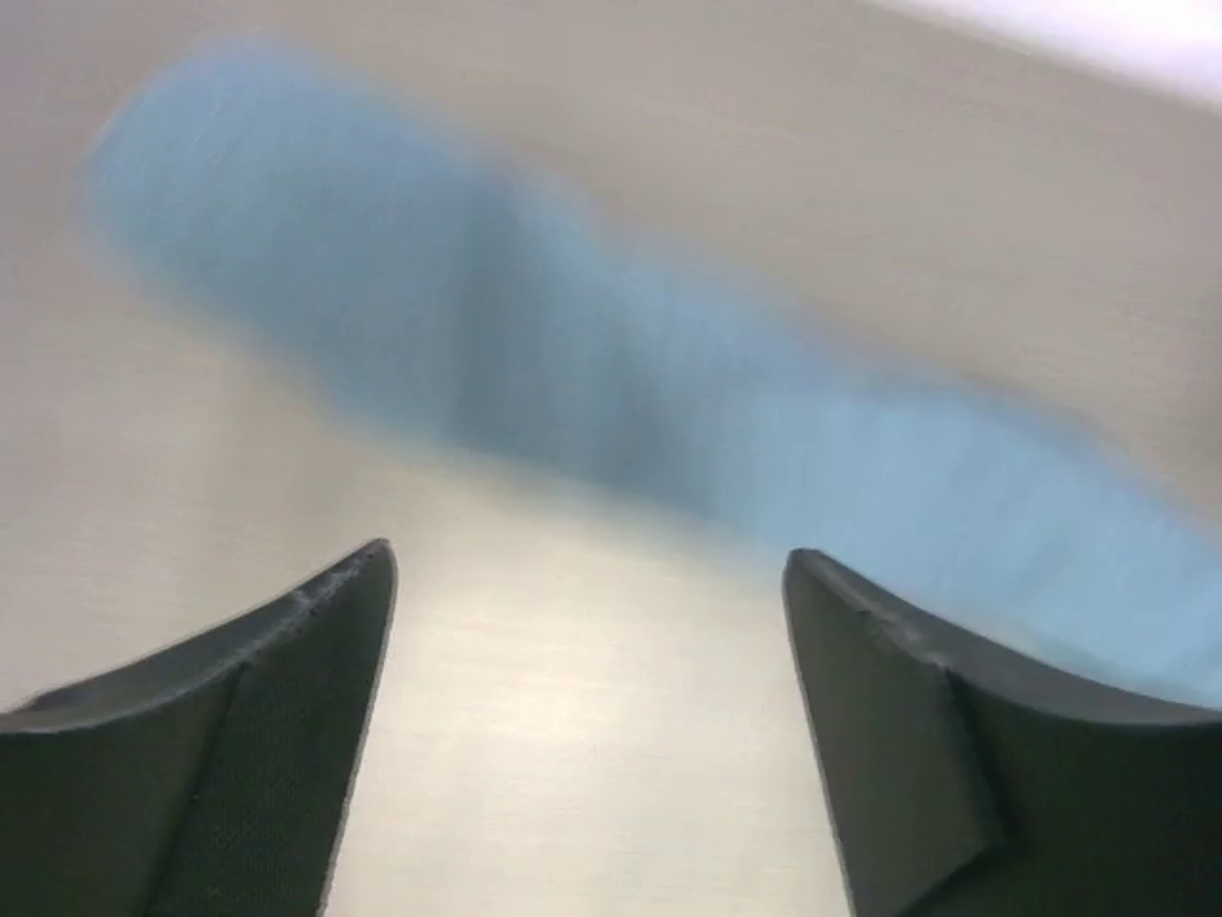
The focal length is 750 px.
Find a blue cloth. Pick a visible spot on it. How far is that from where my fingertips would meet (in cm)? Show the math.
Where the fingertips would meet: pixel (595, 554), depth ≈ 14.9 cm
Blue cloth: pixel (455, 300), depth ≈ 43.4 cm
Forward = object depth - fingertip depth = 43.4 - 14.9 = 28.5 cm
Right of the fingertips ≈ -8.8 cm
Down from the fingertips ≈ -11.2 cm
Straight-line distance = √(forward² + right² + down²) = √(28.5² + (-8.8)² + (-11.2)²) = 31.9 cm
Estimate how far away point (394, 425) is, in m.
0.430
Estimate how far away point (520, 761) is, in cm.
44.8
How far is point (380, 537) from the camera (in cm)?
43.0
